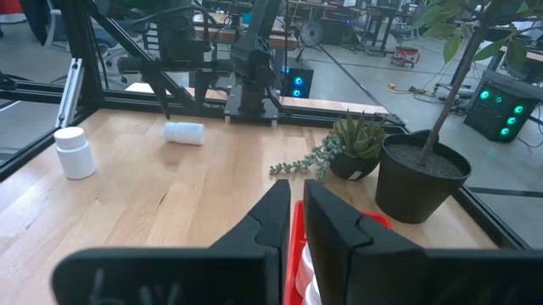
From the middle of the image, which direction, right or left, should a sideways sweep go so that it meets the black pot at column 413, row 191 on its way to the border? right
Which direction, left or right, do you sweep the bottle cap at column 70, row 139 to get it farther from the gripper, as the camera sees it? left
